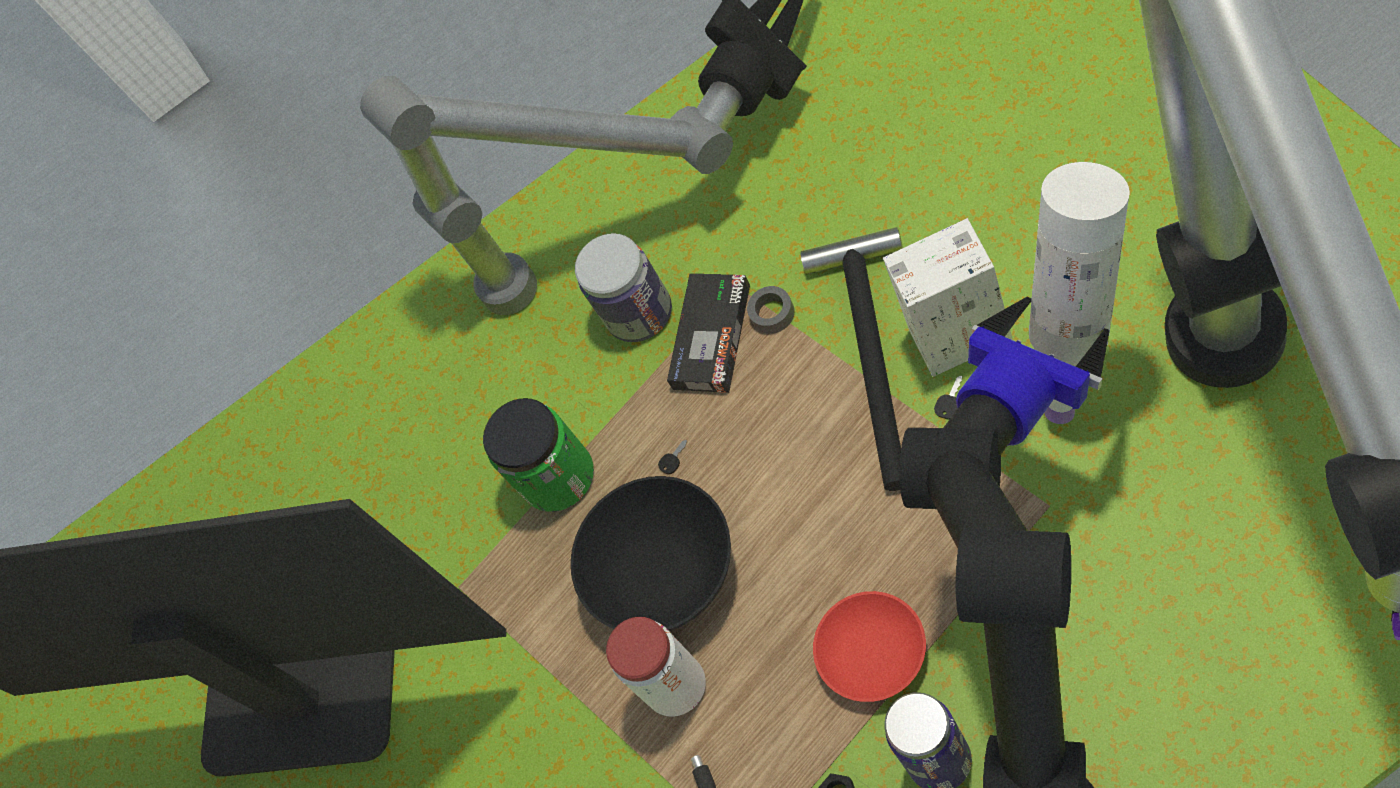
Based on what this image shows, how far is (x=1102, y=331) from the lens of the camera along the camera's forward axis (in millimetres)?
1595

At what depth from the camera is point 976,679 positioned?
1658 millimetres

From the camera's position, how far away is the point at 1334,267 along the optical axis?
1197mm

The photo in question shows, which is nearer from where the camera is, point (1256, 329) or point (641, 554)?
point (1256, 329)

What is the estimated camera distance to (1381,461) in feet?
3.885

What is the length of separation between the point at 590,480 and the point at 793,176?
0.428m

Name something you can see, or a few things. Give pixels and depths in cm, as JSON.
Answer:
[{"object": "jar", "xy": [927, 741], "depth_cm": 150.5}, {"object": "bowl", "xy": [651, 553], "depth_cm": 180.6}]

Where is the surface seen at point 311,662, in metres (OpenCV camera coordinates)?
(-0.423, 0.292, 1.858)

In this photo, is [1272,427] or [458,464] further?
[458,464]

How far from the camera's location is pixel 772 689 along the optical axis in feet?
5.606

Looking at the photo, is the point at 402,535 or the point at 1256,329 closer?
the point at 1256,329

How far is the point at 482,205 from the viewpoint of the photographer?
3250 millimetres

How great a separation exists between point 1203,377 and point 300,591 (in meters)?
0.903

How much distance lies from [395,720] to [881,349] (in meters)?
0.650

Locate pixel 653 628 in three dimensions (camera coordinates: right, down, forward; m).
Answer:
(-0.044, 0.223, 1.626)

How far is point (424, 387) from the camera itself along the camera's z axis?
78.16 inches

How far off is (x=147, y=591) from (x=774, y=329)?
28.08 inches

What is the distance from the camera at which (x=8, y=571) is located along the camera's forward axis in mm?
1505
